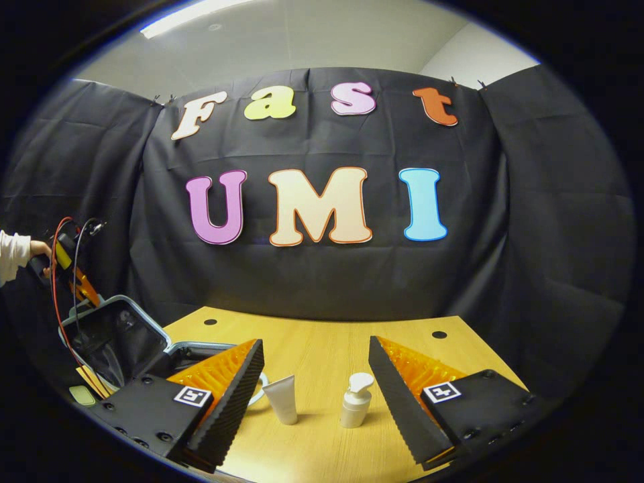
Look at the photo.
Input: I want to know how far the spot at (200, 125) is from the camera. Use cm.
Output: 78.4 centimetres.
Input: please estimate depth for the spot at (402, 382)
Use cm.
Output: 7.9 centimetres.
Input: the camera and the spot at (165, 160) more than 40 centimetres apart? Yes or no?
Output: Yes
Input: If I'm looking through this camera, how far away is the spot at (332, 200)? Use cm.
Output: Around 75.2 centimetres.
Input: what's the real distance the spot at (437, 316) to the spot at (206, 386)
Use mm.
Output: Close to 901 millimetres.
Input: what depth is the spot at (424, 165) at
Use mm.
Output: That's 733 millimetres.
